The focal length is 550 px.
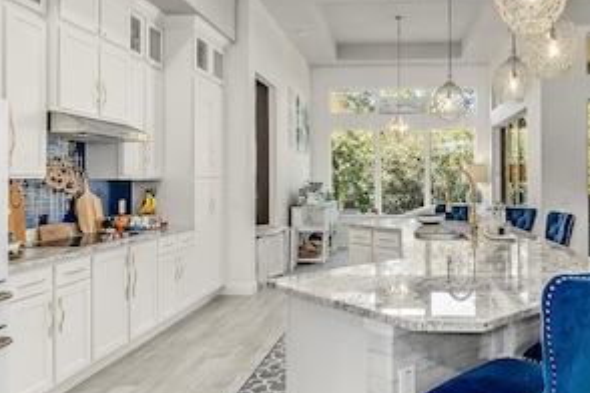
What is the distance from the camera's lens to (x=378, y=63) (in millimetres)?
9940

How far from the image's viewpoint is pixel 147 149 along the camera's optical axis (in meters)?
5.09

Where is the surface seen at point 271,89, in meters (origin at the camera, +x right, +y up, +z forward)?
(-0.26, 1.49, 7.65)

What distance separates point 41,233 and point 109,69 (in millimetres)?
1298

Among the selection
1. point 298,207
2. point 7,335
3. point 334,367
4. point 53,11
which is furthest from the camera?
point 298,207

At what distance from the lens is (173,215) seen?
17.6 feet

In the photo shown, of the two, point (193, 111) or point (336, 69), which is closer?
point (193, 111)

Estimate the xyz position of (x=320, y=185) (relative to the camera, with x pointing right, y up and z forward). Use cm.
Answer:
(50, 20, 949)

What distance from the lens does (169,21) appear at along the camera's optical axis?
5358mm

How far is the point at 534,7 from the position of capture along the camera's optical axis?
2.46 meters

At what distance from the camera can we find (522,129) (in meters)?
7.54

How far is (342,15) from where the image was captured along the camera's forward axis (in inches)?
317

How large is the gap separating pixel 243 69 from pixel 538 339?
479 cm

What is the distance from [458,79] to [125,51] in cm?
689

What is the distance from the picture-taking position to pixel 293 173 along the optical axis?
895cm

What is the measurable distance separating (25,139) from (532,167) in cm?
564

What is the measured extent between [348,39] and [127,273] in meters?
6.71

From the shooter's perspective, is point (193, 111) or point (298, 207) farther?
point (298, 207)

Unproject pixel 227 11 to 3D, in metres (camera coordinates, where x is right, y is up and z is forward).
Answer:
(-0.69, 2.04, 6.13)

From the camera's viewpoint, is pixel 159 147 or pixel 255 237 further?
pixel 255 237

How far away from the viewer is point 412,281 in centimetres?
221

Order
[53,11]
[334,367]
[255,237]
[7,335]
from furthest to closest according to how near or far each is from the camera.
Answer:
[255,237] > [53,11] > [7,335] > [334,367]

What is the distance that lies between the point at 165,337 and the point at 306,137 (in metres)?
5.66
